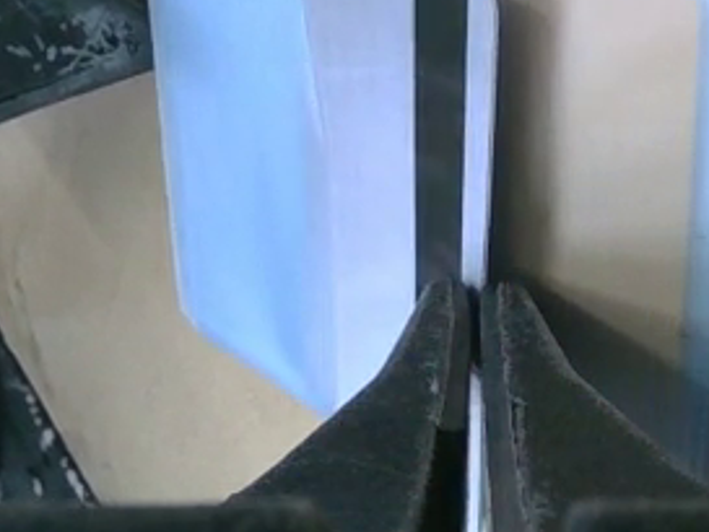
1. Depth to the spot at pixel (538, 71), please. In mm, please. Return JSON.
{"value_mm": 141}
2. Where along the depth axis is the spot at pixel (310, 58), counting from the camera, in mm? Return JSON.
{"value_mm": 175}
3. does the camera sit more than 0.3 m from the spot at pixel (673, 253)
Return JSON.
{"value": false}
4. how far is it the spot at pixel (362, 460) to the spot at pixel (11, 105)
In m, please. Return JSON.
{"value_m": 0.157}
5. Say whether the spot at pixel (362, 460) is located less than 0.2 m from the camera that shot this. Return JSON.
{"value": true}
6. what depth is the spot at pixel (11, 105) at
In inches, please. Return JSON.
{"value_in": 8.8}
